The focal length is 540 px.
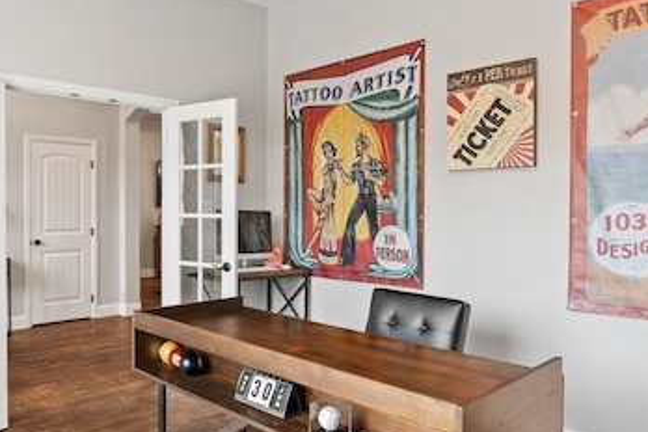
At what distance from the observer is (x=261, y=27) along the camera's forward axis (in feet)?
15.3

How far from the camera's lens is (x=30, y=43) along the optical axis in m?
3.10

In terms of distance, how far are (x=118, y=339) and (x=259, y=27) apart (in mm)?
3209

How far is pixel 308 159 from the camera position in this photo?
4446 millimetres

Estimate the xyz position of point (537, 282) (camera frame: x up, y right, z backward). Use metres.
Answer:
(-0.37, 1.15, -3.33)

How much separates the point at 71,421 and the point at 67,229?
3188mm

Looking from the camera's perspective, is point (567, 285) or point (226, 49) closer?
point (567, 285)

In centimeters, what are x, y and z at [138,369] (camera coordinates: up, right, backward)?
(-68, -82, -229)

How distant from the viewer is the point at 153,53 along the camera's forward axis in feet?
12.6

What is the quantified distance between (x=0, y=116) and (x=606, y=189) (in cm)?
329

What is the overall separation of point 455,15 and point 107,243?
4.47 meters

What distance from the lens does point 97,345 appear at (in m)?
4.80

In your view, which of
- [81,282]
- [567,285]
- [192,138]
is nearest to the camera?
[567,285]

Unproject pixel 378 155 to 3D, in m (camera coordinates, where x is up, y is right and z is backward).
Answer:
(0.43, 0.36, -4.01)

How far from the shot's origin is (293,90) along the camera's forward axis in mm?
4554

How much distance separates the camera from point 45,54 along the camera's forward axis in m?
3.18

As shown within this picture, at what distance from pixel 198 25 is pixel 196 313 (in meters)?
2.65

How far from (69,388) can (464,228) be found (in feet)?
9.53

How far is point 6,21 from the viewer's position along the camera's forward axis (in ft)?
9.76

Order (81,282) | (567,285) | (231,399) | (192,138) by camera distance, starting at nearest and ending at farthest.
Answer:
(231,399) < (567,285) < (192,138) < (81,282)

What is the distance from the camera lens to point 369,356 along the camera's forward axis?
185cm

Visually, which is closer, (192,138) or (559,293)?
(559,293)

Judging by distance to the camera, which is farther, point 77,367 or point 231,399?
point 77,367
